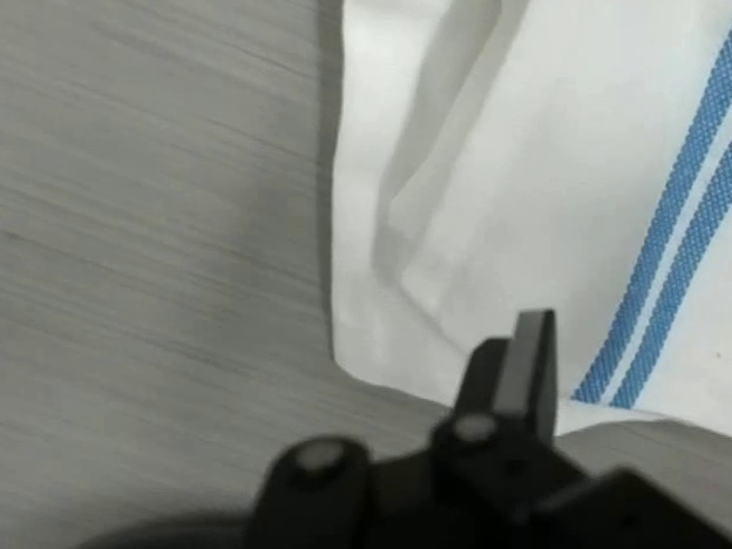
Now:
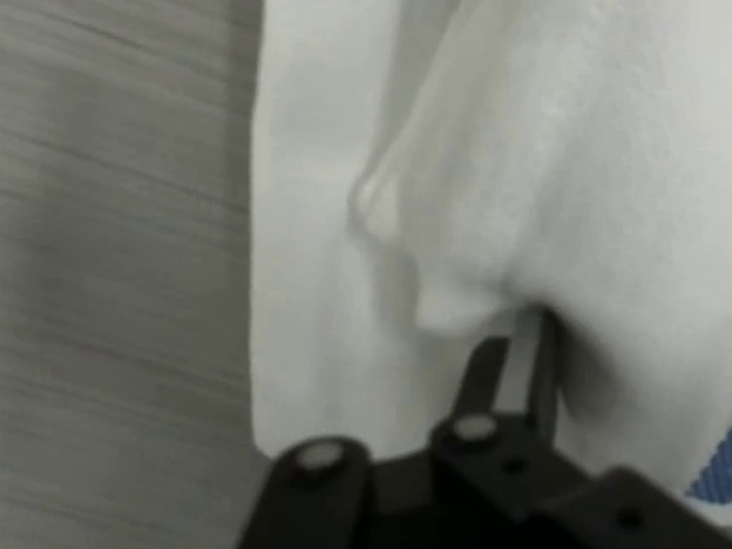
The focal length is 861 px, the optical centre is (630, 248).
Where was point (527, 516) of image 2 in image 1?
on the gripper
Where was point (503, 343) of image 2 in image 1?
on the gripper
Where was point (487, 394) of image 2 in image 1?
on the gripper
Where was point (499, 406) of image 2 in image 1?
on the gripper
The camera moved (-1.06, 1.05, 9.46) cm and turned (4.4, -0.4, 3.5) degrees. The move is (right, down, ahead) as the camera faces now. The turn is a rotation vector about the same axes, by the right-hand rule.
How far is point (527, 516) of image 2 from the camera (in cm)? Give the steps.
Same point in image 1: it moves with the camera, so can't triangulate
Estimated depth ≈ 9.7 cm
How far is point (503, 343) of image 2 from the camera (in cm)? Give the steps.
Same point in image 1: it moves with the camera, so can't triangulate
Estimated depth ≈ 14.4 cm
